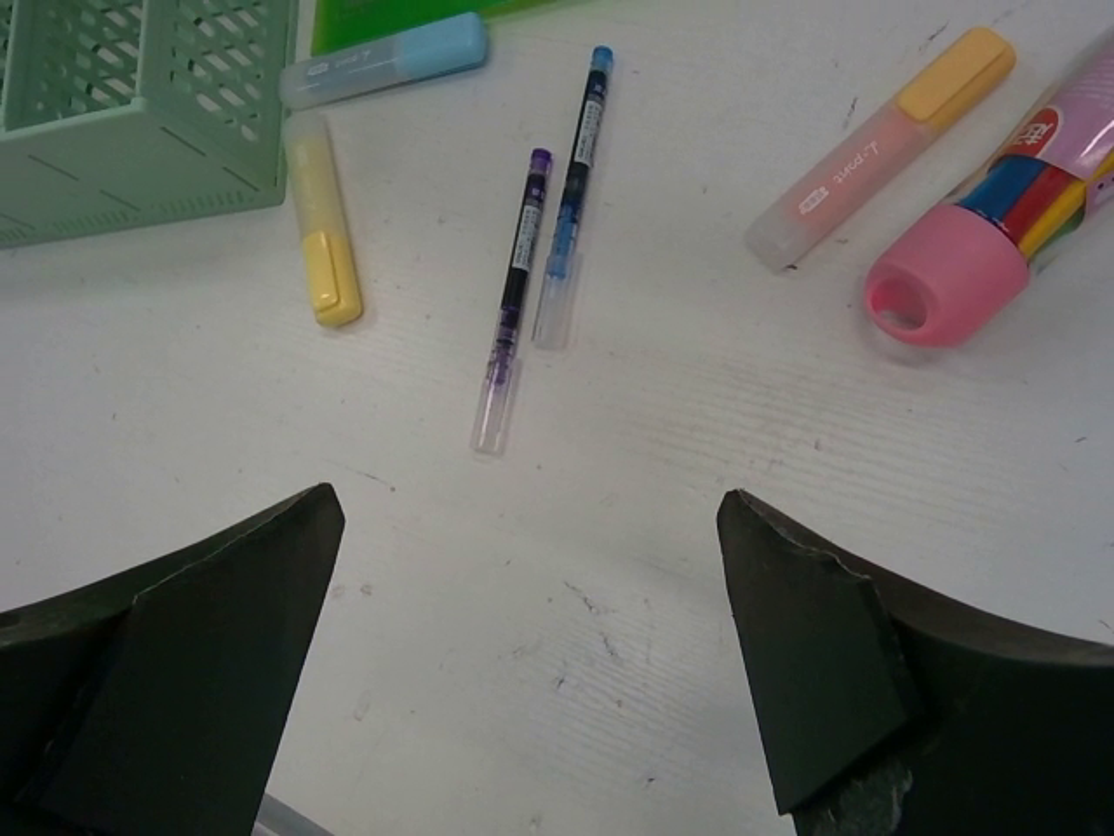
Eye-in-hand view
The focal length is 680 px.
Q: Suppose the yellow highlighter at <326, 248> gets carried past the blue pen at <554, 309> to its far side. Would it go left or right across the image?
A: right
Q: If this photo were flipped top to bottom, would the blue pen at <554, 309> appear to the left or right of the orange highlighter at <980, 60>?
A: left
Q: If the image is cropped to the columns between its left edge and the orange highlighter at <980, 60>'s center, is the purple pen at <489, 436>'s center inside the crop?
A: yes
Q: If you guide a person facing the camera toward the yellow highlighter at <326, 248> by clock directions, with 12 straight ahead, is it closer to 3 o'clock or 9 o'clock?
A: 3 o'clock
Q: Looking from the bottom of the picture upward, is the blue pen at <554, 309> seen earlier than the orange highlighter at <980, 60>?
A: yes
